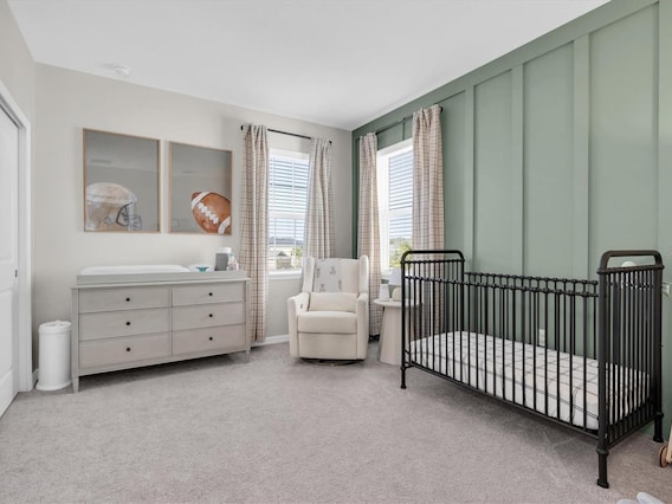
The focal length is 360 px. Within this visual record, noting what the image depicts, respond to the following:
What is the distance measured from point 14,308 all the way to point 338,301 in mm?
2475

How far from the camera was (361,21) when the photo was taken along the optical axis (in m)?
2.34

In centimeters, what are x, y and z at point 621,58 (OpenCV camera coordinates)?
(164, -111, 211)

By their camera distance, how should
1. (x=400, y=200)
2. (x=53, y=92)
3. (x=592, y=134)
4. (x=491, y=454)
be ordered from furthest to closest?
1. (x=400, y=200)
2. (x=53, y=92)
3. (x=592, y=134)
4. (x=491, y=454)

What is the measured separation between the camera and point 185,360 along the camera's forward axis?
3146mm

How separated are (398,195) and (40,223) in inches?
126

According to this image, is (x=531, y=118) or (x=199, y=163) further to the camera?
(x=199, y=163)

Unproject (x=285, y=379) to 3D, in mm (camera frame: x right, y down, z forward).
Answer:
(-393, 988, 2812)

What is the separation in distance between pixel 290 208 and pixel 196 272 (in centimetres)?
140

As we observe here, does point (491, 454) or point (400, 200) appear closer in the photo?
point (491, 454)

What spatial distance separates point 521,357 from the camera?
2.17m

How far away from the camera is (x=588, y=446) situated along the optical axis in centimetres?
185

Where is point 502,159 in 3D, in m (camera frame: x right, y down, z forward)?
(1.26, -0.71, 2.78)

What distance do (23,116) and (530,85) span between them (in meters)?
3.51

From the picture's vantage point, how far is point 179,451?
179cm

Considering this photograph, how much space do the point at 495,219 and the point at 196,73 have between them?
8.88 feet

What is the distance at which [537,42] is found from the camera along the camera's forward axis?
2.50 metres

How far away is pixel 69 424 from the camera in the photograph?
206 centimetres

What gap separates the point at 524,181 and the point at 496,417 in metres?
1.60

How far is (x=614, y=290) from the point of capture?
1621mm

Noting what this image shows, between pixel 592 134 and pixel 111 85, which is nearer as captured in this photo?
pixel 592 134

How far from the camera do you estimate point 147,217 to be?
10.5 ft

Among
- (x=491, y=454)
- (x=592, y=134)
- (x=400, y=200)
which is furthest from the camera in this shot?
(x=400, y=200)
